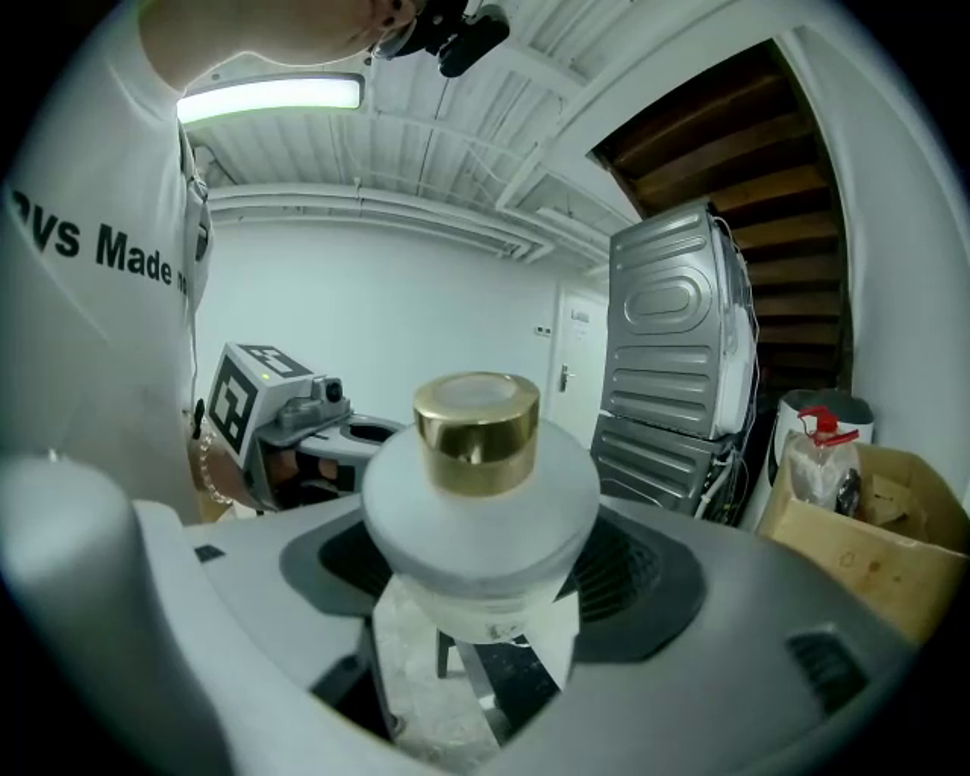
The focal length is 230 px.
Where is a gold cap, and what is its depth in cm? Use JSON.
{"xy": [476, 422], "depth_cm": 4.7}
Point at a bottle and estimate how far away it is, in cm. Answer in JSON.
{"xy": [482, 497], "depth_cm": 5.5}
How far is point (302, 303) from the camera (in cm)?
160.0
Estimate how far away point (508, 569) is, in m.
0.047
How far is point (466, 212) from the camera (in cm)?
158.6
